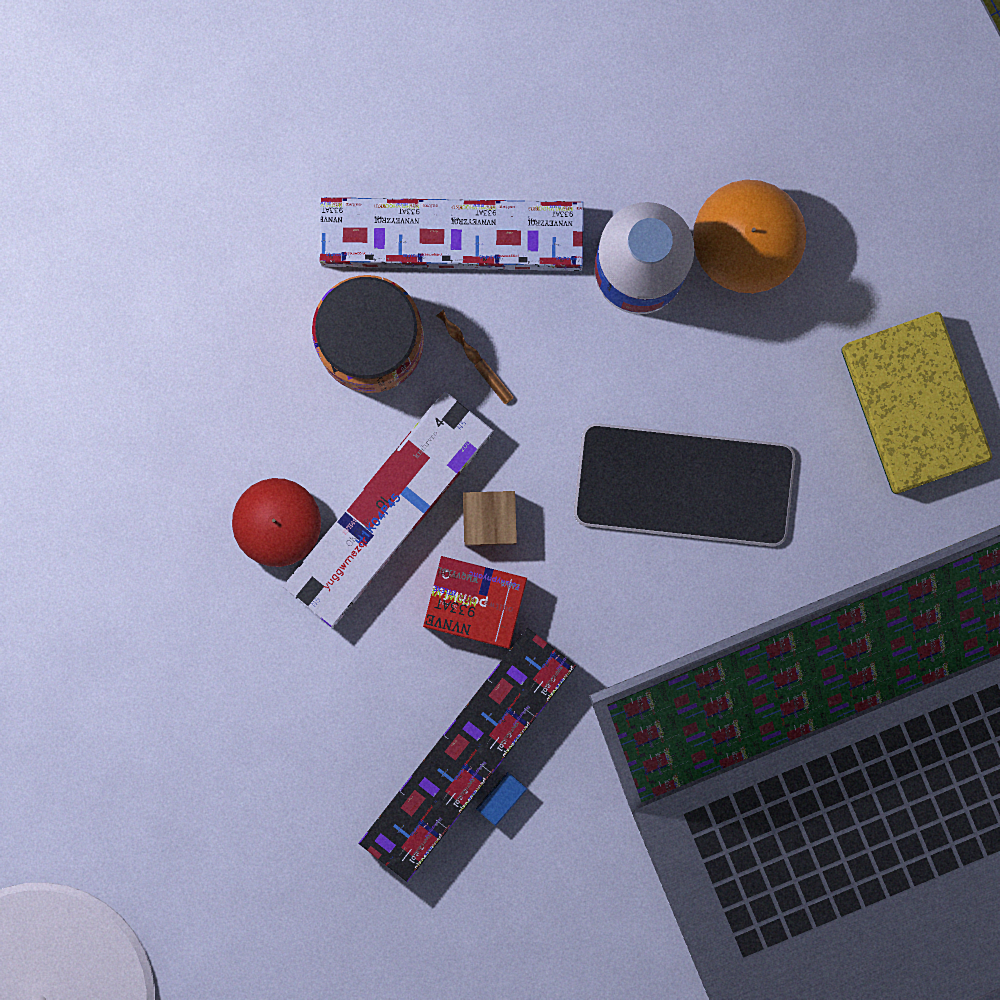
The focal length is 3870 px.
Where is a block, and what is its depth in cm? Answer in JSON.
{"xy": [501, 798], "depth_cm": 276.4}
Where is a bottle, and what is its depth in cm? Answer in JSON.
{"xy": [643, 257], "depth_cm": 260.9}
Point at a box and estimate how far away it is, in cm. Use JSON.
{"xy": [475, 602], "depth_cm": 275.3}
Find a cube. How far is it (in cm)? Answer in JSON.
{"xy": [489, 518], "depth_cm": 275.8}
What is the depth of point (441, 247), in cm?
276.7
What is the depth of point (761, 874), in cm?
277.2
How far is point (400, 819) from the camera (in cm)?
274.8
